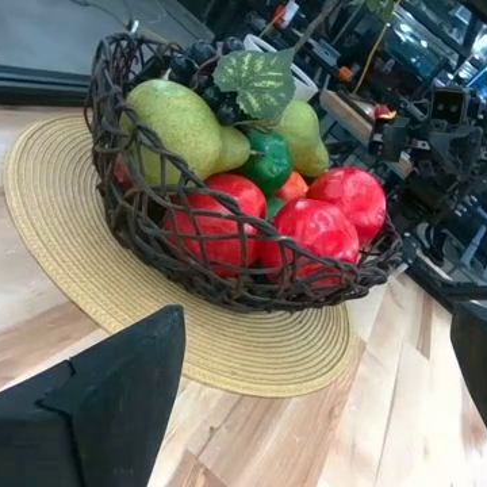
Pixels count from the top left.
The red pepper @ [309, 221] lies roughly 23 cm from the fingertips.
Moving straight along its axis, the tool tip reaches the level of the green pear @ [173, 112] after 20 cm.
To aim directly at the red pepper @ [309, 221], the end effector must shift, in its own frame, down.
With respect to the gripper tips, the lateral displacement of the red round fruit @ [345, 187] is 5 cm right.
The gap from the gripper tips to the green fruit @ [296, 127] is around 38 cm.
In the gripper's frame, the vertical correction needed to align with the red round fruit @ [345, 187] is 3 cm down.
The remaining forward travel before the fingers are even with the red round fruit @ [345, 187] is 31 cm.
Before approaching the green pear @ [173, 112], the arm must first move 8 cm left and 4 cm up.
